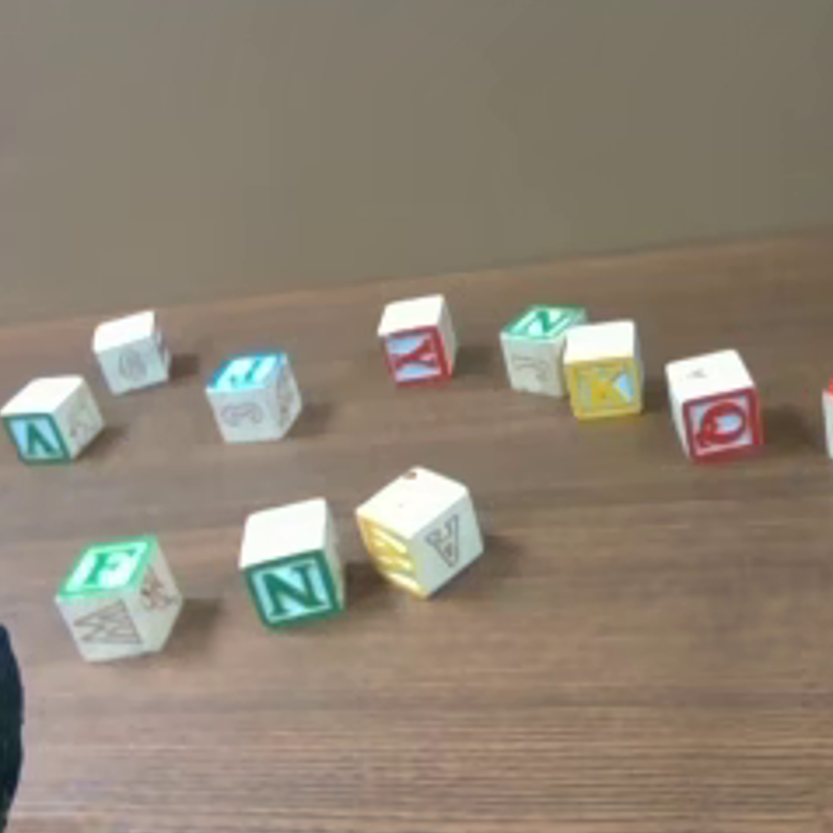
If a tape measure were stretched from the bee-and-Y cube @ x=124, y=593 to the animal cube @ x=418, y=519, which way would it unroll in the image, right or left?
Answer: right
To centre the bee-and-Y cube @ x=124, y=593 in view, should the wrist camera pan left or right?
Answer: left
